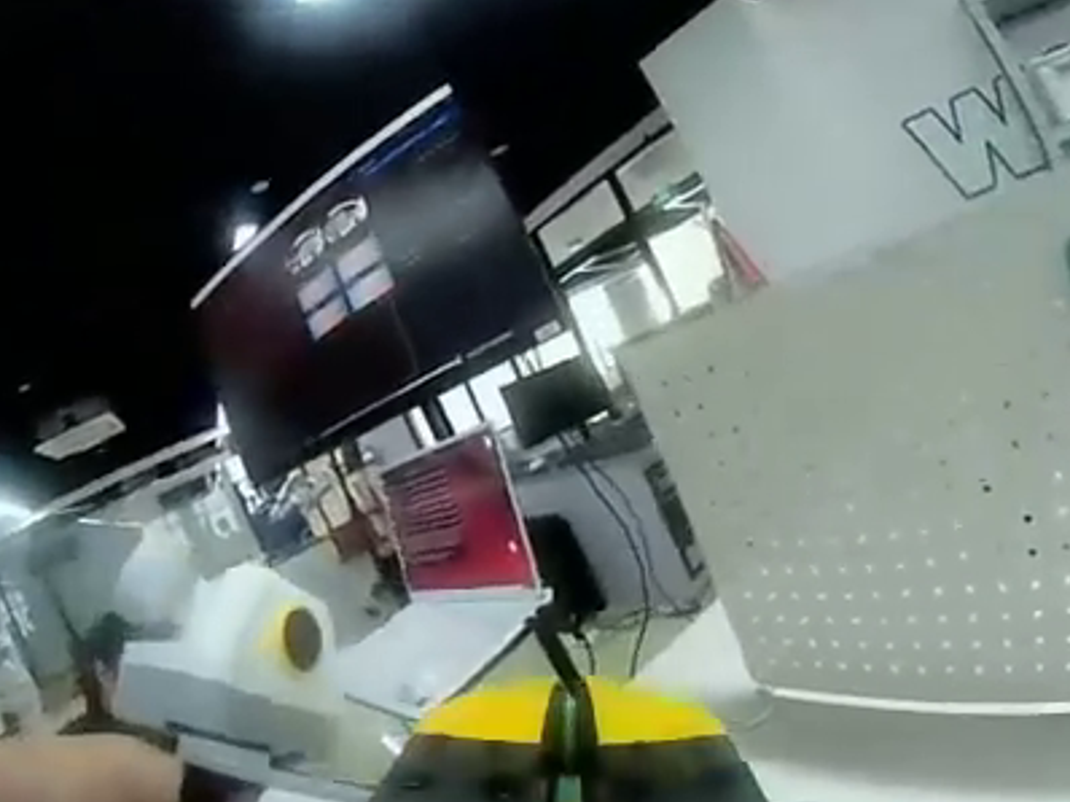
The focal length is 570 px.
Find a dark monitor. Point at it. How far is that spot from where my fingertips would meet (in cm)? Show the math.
Where the fingertips would meet: pixel (609, 644), depth ~ 12.8 cm
Dark monitor: pixel (555, 402), depth ~ 303.0 cm
Ahead = object depth - fingertip depth = 303.0 - 12.8 = 290.2 cm
Right of the fingertips ~ -4.9 cm
Down from the fingertips ~ -10.8 cm
Distance = sqrt(ahead**2 + right**2 + down**2) = sqrt(290.2**2 + (-4.9)**2 + (-10.8)**2) = 290.4 cm
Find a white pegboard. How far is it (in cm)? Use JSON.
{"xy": [971, 496], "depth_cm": 29.7}
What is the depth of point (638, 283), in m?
4.348
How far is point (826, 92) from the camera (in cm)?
223.7
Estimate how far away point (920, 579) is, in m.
0.342
